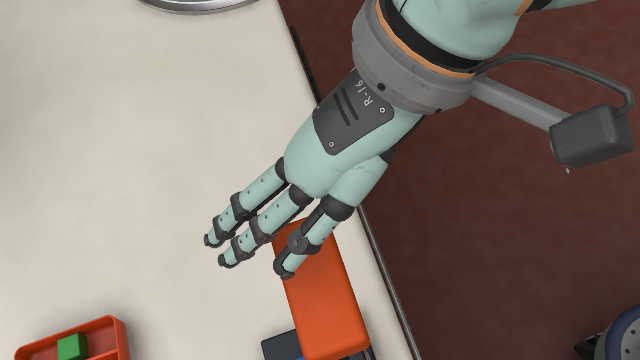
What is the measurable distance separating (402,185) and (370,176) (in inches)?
52.79

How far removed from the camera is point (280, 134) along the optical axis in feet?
2.394

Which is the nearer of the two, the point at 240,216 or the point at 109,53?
the point at 240,216

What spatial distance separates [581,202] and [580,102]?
312 mm

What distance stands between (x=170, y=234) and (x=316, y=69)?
4.097 feet

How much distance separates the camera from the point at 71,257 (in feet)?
2.321

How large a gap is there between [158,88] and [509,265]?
1.023 metres

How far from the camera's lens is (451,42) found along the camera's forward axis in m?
0.230

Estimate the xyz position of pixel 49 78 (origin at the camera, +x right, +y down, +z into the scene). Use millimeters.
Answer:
(-403, -151, 854)

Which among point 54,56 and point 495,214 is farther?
point 495,214

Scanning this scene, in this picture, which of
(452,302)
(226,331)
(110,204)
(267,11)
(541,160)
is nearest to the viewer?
(226,331)

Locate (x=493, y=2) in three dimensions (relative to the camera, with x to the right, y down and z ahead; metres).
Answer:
(0.062, -0.063, 0.203)

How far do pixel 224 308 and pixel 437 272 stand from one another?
3.098 ft

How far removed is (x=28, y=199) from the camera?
76.0 centimetres

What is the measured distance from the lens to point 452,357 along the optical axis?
1384mm

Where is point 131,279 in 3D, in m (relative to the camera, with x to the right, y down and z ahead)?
(-0.223, 0.118, 0.678)

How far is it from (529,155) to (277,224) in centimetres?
140.4

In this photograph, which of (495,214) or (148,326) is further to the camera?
(495,214)

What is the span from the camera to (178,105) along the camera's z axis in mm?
783

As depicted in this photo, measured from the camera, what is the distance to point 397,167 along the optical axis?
5.388 ft

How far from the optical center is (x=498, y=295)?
1.429m

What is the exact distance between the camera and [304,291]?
0.352 m

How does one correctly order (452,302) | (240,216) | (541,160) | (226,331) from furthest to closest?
(541,160)
(452,302)
(226,331)
(240,216)
